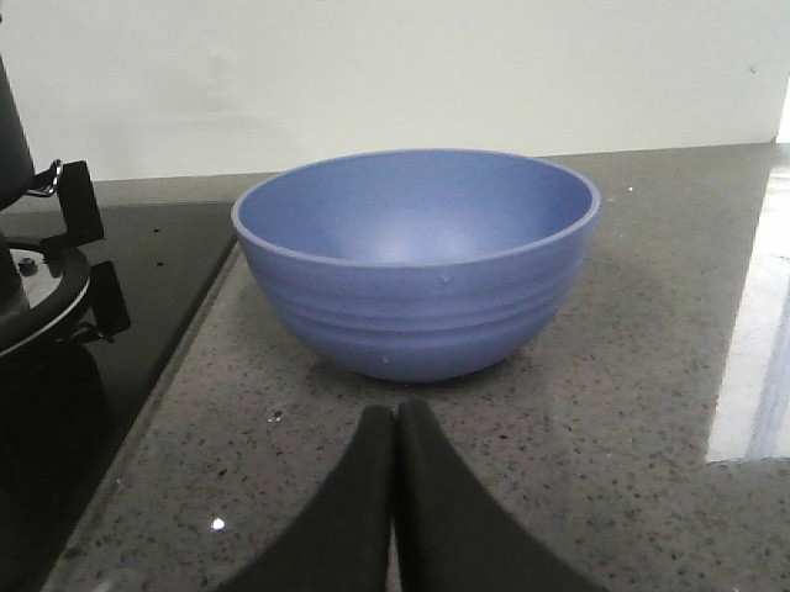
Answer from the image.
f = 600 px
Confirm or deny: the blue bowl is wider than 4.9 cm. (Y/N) Y
